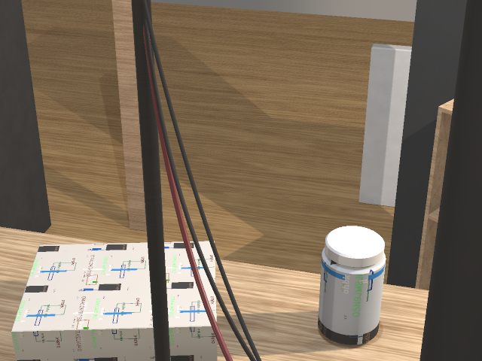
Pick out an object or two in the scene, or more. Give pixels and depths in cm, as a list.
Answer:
- box (111, 304): 87.8 cm

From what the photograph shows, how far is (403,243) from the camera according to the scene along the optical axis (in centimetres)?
232.0

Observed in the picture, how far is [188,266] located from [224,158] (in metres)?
2.415

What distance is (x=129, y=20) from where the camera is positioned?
8.130ft

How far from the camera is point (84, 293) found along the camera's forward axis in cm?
89.6

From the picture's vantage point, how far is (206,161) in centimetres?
332.6

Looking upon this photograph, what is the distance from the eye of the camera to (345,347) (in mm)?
900

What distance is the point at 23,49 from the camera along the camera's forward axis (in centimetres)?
253.5

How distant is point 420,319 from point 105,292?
36.8 centimetres

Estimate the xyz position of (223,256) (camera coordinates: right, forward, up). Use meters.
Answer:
(-0.060, 2.711, -0.256)

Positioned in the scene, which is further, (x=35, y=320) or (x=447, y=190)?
(x=35, y=320)

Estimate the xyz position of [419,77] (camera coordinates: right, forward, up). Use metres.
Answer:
(0.462, 2.077, 0.267)

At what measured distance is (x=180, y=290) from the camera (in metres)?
0.901

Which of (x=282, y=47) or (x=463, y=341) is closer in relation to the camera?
(x=463, y=341)

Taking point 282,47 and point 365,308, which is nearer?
point 365,308

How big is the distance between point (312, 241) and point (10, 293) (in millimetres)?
1884

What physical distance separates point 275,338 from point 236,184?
2244 mm

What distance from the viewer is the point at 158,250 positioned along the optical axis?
0.695 meters
